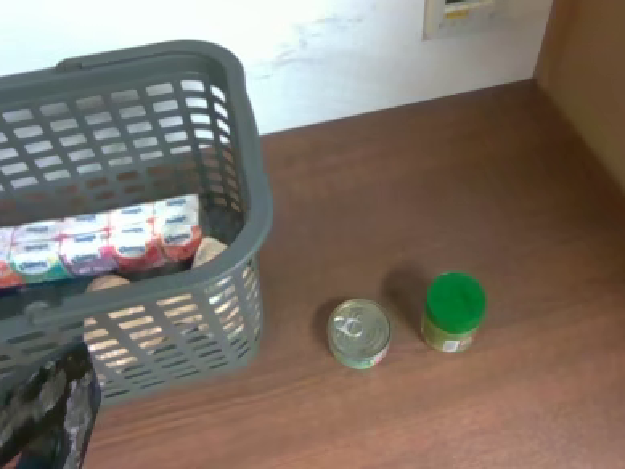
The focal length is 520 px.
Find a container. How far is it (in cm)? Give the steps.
Pixel: (457, 297)
Edges: (446, 350), (462, 273)
Size in pixels = sqrt((462 - 446)^2 + (350 - 273)^2) = 79 px
Actual size: about 9.2 cm
Distance from the camera = focal length * actual size / size in pixels = 520 * 9.2 / 79 = 60.6 cm
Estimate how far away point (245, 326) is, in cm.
51.4
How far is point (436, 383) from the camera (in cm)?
59.9
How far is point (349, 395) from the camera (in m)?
0.588
